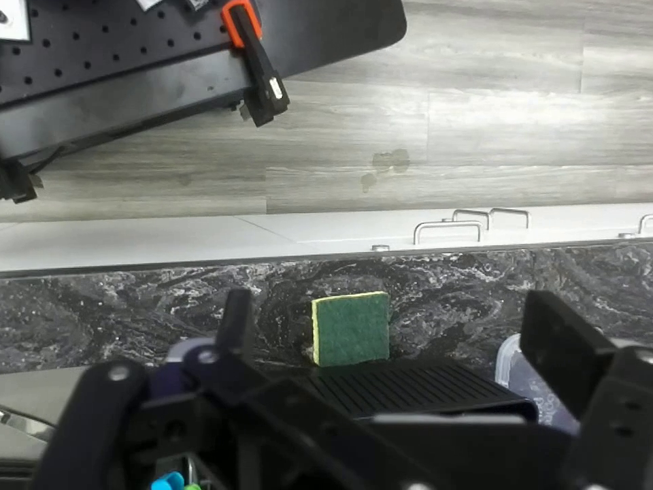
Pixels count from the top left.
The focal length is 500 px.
From the lens, the spot at (539, 105) is about 5.4 feet away.
As the crow flies, the spot at (539, 105) to the spot at (145, 141) is 4.0 feet.
From the lens, the spot at (145, 141) is about 4.1 feet away.
Relative to the camera, the spot at (442, 185) sits at a depth of 5.1 feet.
Between the spot at (211, 206) and the spot at (243, 405), the one more in the foreground is the spot at (243, 405).
The distance from the camera to the spot at (354, 172) is 4.7 feet.
The distance between the lens and the spot at (239, 189) is 4.4 feet.
